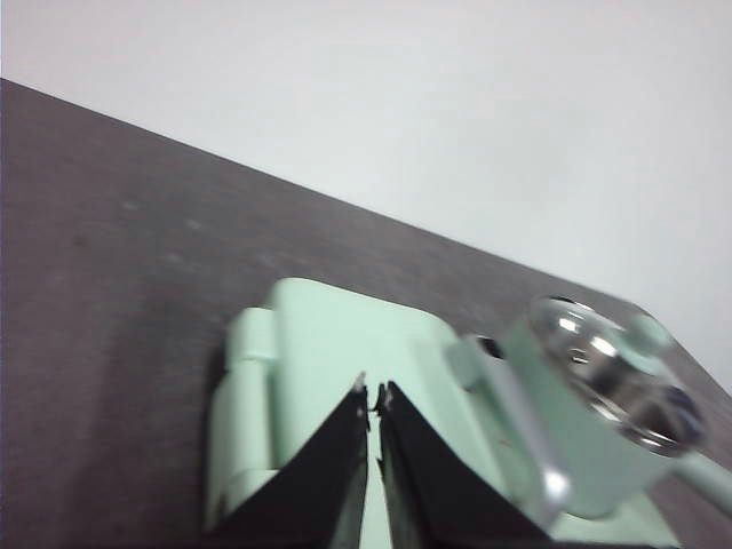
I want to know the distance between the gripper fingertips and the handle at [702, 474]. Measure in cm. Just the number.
39.8
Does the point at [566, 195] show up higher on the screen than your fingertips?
yes
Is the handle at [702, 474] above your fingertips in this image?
no
